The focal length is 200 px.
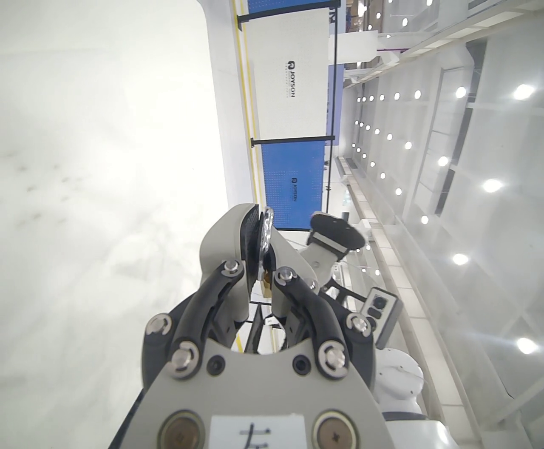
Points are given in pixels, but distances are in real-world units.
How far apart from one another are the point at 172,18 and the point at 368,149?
13111 millimetres

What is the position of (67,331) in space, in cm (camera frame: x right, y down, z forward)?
(-21.3, 11.4, 20.3)

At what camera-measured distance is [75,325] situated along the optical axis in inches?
8.31

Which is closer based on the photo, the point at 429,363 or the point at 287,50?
the point at 287,50

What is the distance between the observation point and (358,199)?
10415 millimetres

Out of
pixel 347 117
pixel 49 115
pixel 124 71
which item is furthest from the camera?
pixel 347 117

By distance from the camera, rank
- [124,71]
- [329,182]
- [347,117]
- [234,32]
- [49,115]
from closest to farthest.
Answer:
1. [49,115]
2. [124,71]
3. [234,32]
4. [329,182]
5. [347,117]

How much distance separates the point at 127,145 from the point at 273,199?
329.2cm

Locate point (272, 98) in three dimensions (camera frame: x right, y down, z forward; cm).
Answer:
(10.7, -171.6, 268.8)

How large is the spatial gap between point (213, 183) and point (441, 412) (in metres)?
9.287

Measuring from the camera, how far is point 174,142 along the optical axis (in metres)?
0.355

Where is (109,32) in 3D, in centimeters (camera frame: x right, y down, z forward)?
(-18.2, -22.8, 21.5)

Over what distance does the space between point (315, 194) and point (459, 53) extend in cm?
939.1

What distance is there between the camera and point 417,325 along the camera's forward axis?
7.029 m

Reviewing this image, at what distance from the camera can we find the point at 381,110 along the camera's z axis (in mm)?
10543

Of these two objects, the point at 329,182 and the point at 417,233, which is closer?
the point at 329,182

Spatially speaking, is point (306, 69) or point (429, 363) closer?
point (306, 69)

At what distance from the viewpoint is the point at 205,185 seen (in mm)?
484

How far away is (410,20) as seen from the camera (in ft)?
25.564

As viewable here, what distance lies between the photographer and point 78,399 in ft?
0.701

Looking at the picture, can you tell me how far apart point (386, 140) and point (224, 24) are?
10.918 metres

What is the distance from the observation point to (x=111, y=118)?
234 millimetres

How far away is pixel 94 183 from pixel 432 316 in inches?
404.92
